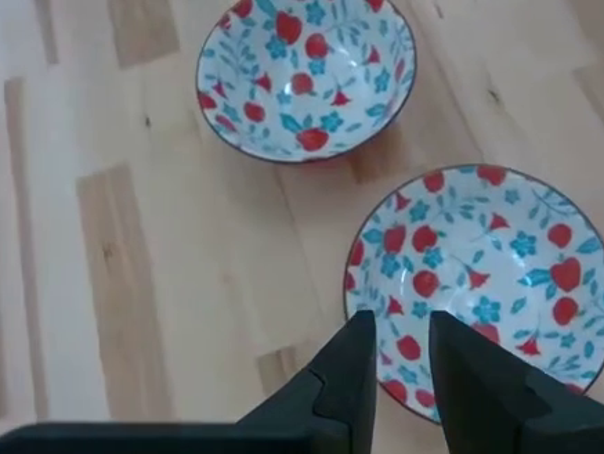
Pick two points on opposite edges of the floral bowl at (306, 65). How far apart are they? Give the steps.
Real span ≈ 11.9 cm
Edge pixels: (196, 80), (413, 80)
Apparent span = 413 - 196 = 217 px
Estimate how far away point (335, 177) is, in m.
0.281
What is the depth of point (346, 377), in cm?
7.1
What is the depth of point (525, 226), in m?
0.227
